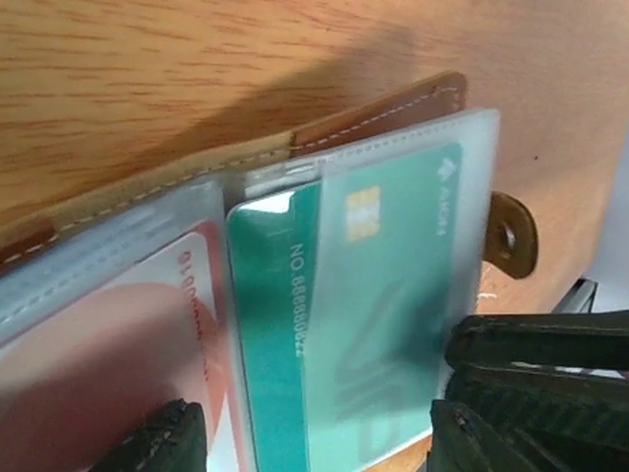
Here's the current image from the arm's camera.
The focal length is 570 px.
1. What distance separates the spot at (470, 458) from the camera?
It's about 3.1 in away.
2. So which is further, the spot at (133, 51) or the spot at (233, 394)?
Probably the spot at (233, 394).
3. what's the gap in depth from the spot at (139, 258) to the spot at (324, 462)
Around 2.3 in deeper.
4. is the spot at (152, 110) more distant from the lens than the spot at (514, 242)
No.
